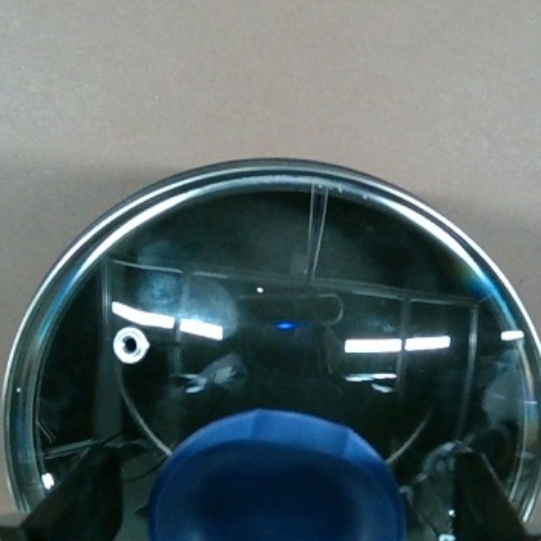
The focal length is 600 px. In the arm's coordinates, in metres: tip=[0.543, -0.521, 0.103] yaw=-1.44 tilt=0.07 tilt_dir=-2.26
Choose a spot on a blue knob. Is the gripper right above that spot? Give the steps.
Blue knob: pixel (272, 511)
Going straight down, the gripper lands at: (287, 488)
Error right in the image ≈ -0.004 m
Error up in the image ≈ 0.008 m (measured parallel to the ground, though from here the point appears below the landing spot)
Image right, in the arm's axes = (cos(yaw), sin(yaw)) = (cos(-1.44), sin(-1.44)) = (0.130, -0.991)
Image up, in the arm's axes = (-sin(yaw), cos(yaw)) = (0.991, 0.130)
Move = error right * image right + error up * image up = -0.004 * (0.130, -0.991) + 0.008 * (0.991, 0.130) = (0.007, 0.005) m
Goal = tip + move = (0.543, -0.521) + (0.007, 0.005) = (0.550, -0.516) m
Length of the move = sqrt(0.007^2 + 0.005^2) = 0.009 m
Lined up (within 0.02 m)? 0.009 < 0.02, so yes
